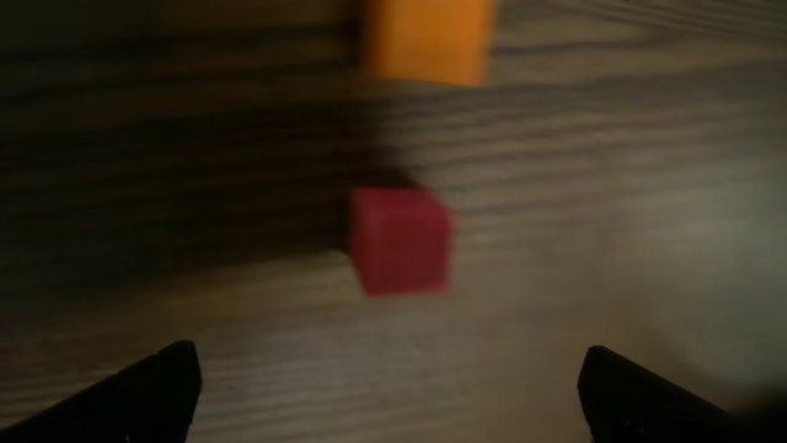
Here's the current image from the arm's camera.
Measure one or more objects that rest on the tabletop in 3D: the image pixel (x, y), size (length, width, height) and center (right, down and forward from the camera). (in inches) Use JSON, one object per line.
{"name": "red cube", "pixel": [401, 238], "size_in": [1.0, 0.9, 1.1], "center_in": [0.0, 0.1, 4.8]}

